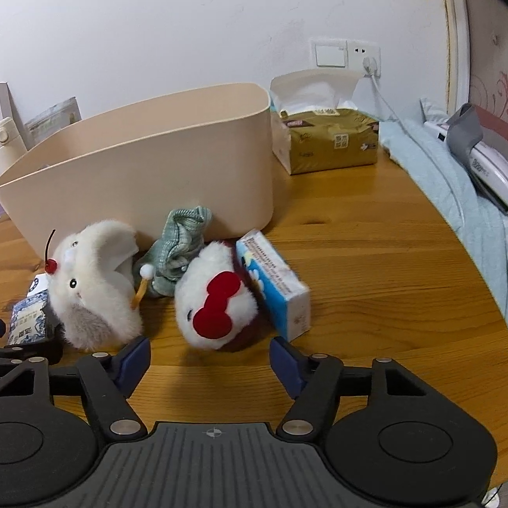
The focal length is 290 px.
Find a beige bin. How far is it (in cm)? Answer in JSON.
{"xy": [154, 164], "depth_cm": 20.4}
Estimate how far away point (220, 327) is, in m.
0.158
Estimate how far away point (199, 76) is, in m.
0.558
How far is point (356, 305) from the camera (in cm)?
20.0
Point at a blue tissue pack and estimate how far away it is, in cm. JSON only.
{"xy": [275, 281], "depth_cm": 16.9}
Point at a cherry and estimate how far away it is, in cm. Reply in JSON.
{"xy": [51, 266], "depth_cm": 18.5}
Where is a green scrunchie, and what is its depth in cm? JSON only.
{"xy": [181, 242], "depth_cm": 19.4}
